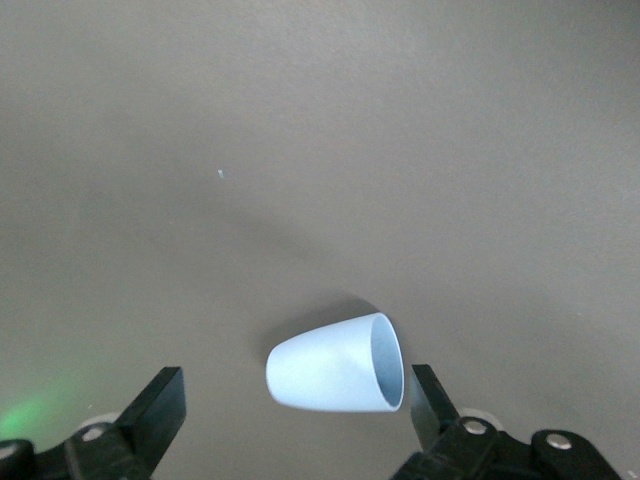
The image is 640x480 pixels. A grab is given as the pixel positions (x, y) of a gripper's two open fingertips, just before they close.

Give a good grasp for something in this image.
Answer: [[319, 321], [337, 412]]

